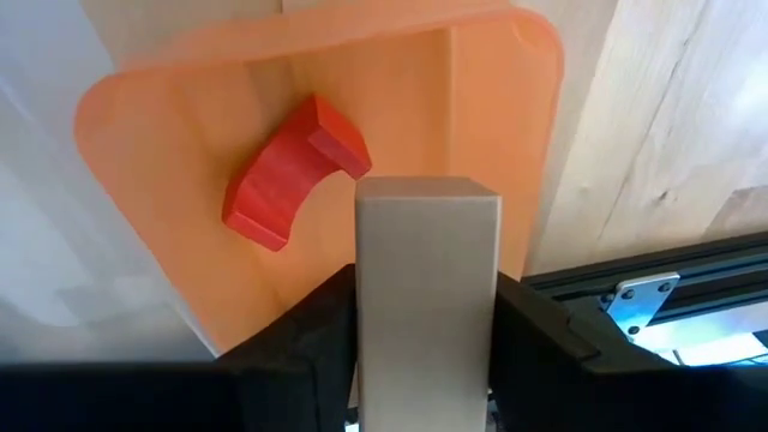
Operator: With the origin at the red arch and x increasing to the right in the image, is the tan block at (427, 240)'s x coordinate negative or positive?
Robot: Positive.
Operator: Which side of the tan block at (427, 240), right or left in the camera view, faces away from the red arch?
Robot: Right.
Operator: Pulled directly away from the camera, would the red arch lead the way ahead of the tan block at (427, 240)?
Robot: Yes.
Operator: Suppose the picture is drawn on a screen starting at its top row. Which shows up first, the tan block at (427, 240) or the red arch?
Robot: The red arch.
